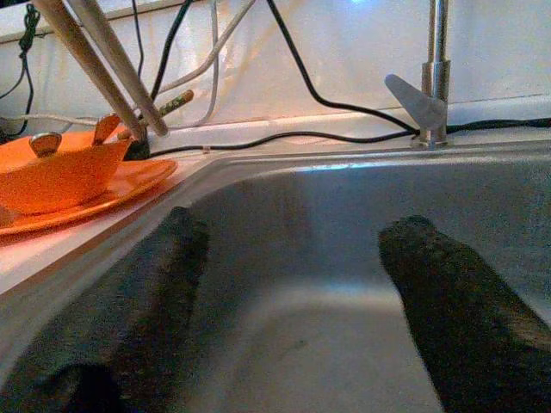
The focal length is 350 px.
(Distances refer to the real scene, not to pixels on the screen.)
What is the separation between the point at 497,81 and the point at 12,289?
0.487 metres

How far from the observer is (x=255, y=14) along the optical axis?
427 millimetres

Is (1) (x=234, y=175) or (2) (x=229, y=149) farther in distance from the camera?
(2) (x=229, y=149)

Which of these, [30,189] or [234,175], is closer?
[30,189]

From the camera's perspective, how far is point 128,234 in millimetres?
271

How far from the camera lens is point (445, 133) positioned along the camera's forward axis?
1.192ft

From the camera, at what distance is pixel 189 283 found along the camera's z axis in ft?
0.265

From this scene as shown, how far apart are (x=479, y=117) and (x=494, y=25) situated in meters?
0.096

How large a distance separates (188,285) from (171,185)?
1.016 ft

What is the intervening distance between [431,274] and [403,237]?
0.052ft

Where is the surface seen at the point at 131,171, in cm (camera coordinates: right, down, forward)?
(-15.3, -3.2, 37.0)

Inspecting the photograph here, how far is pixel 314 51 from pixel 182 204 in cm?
25.7

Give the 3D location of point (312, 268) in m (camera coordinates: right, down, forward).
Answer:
(0.047, 0.080, 0.414)

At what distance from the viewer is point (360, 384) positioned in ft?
1.051

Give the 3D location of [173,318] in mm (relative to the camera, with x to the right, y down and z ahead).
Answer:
(-20, 24, 69)

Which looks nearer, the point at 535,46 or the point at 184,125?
the point at 535,46

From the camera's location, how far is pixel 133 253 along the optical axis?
0.075m

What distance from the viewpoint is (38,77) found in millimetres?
560

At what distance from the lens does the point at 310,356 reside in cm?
35.9

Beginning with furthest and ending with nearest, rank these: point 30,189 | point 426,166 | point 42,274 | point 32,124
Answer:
point 32,124 > point 426,166 > point 30,189 > point 42,274

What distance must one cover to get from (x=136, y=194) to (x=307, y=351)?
9.34 inches

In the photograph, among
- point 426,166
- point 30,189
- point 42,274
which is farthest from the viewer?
point 426,166

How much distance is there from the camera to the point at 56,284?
0.209 metres
